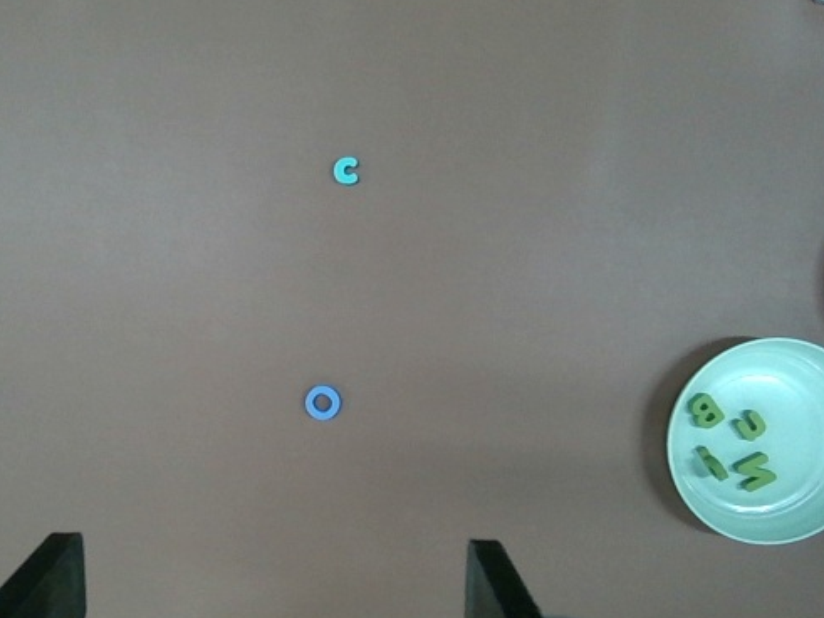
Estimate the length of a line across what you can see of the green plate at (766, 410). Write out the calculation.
Real size ≈ 19.5 cm
Edge pixels: (758, 340), (758, 543)
Size in pixels = 543 - 340 = 203 px
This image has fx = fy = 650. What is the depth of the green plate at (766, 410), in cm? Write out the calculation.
Depth = focal length × real size / size in pixels = 650 × 19.5 / 203 = 62.4 cm
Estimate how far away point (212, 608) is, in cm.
64.6
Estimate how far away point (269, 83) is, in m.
0.613
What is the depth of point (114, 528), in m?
0.641
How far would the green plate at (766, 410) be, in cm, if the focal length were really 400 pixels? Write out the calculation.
Depth = focal length × real size / size in pixels = 400 × 19.5 / 203 = 38.4 cm
